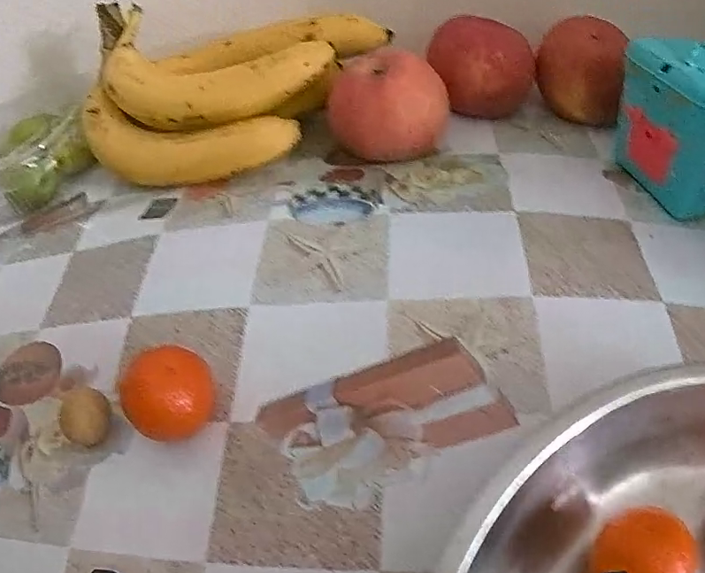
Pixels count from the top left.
(1) How far away does the teal box at [700, 126] sit from the point where this was shot? Answer in centimeters. Digits only.
Solution: 22.7
(2) How far away does the brown fruit at [85, 416] sit from the point where this was shot? Answer in centimeters. Digits only.
Solution: 21.1
(3) How far away does the spot at [115, 69] sit from the point where this was shot? Answer in centimeters. Digits only.
Solution: 33.3
(4) How far away does the spot at [131, 537] sit from the point where this was shot? Answer in centimeters. Digits only.
Solution: 18.9
(5) How far away does the spot at [368, 294] sit from the point where this was shot? Answer in centimeters. Digits only.
Solution: 25.5
(6) How far away does the spot at [305, 563] sit from the point where this was shot? Answer in centimeters. Digits only.
Solution: 17.4
(7) Depth reading at the spot at [155, 571]? Answer in centimeters. Digits only.
Solution: 17.7
(8) How far from the camera would you say the spot at [137, 3] is? Answer in centimeters. Digits only.
Solution: 39.0
